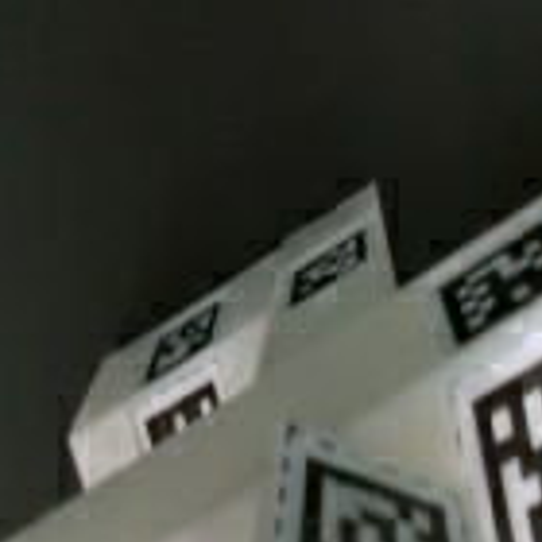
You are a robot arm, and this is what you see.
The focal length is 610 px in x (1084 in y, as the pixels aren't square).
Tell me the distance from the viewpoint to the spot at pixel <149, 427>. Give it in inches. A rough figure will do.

7 inches.

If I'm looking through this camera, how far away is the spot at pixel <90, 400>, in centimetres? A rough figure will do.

18 centimetres.

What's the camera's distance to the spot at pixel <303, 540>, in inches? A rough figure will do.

3 inches.

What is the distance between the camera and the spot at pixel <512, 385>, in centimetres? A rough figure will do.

9 centimetres.

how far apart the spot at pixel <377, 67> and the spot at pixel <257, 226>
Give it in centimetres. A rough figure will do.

4 centimetres.

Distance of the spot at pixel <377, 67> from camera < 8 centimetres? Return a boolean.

False

